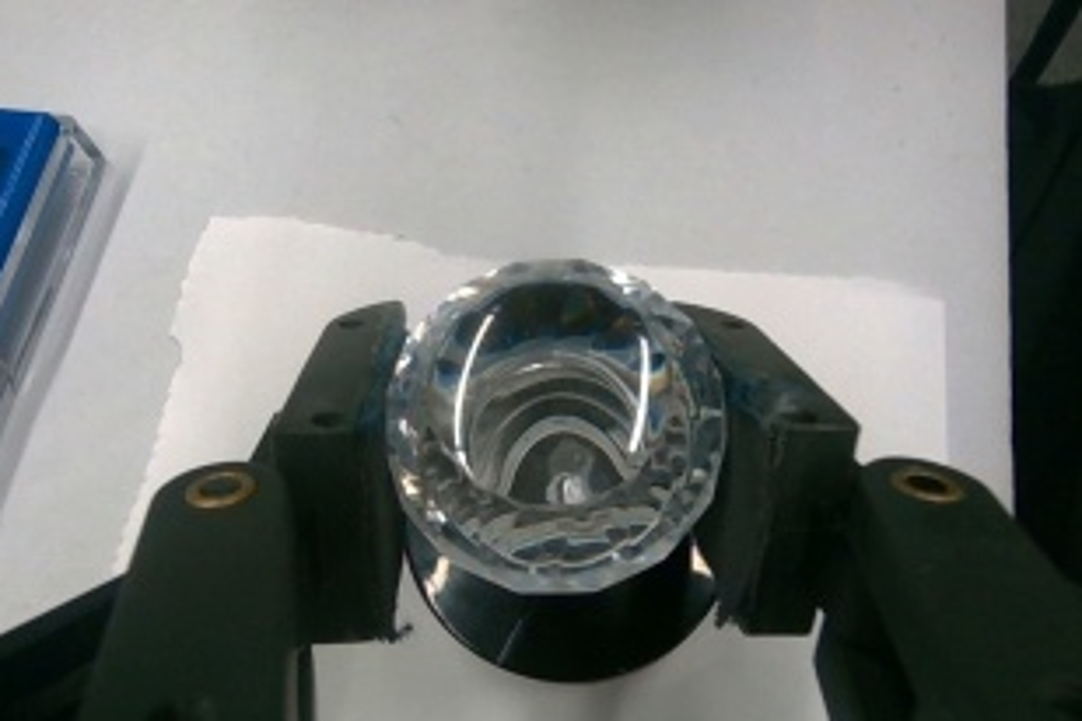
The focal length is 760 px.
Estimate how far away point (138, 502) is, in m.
0.14
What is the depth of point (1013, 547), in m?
0.07
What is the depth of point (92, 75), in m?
0.18
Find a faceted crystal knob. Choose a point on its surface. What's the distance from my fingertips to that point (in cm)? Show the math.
Where the fingertips would meet: pixel (531, 387), depth ~ 10.8 cm
Faceted crystal knob: pixel (555, 393), depth ~ 9.5 cm
Ahead = object depth - fingertip depth = 9.5 - 10.8 = -1.3 cm
Right of the fingertips ~ 0.2 cm
Down from the fingertips ~ 0.1 cm
Distance = sqrt(ahead**2 + right**2 + down**2) = sqrt((-1.3)**2 + 0.2**2 + 0.1**2) = 1.3 cm
